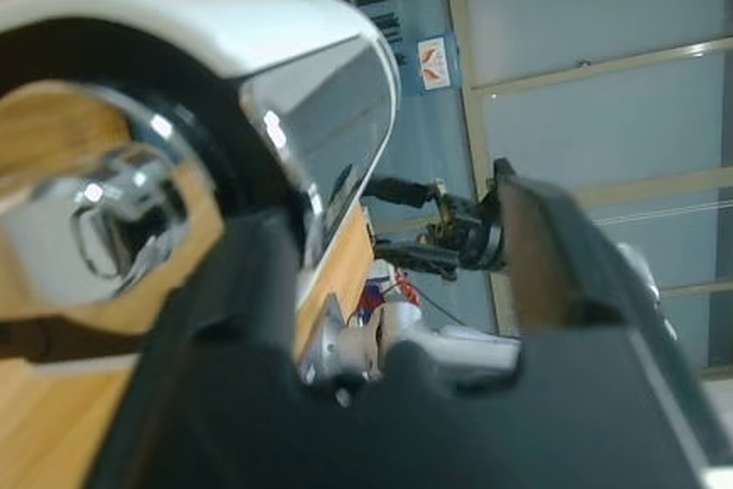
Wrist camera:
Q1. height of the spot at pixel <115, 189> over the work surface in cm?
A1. 17.9

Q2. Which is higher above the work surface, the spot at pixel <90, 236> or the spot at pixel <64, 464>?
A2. spot at pixel <90, 236>

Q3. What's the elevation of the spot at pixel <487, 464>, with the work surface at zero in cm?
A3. 25.1

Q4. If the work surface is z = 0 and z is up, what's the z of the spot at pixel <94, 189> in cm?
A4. 17.6

